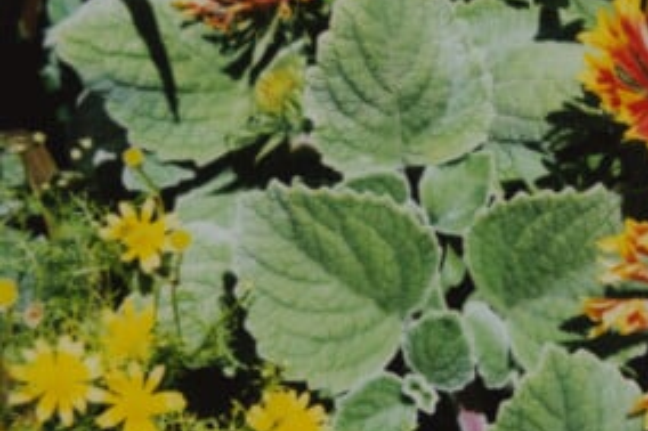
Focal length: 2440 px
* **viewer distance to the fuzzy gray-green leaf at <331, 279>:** 65.2cm
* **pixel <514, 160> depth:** 70.9cm
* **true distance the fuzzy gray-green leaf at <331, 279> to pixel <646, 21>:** 11.0cm
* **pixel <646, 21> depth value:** 66.2cm
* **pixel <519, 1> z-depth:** 73.8cm
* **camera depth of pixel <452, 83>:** 68.0cm
